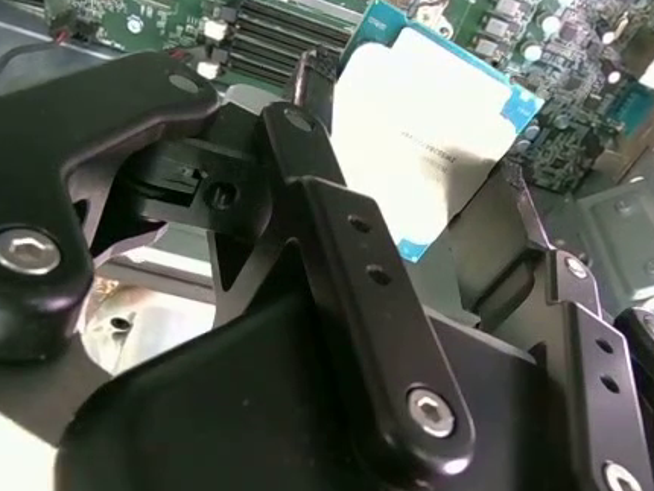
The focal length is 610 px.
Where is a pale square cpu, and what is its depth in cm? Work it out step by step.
Location: (438, 116)
Edge pixels: (336, 84), (480, 183)
Apparent size = sqrt((480 - 336)**2 + (183 - 84)**2) = 175 px
True size ~ 4.0 cm
Depth = focal length * true size / apparent size = 610 * 4.0 / 175 = 13.9 cm
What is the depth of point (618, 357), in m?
0.090
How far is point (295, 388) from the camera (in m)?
0.064
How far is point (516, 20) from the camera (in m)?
0.291
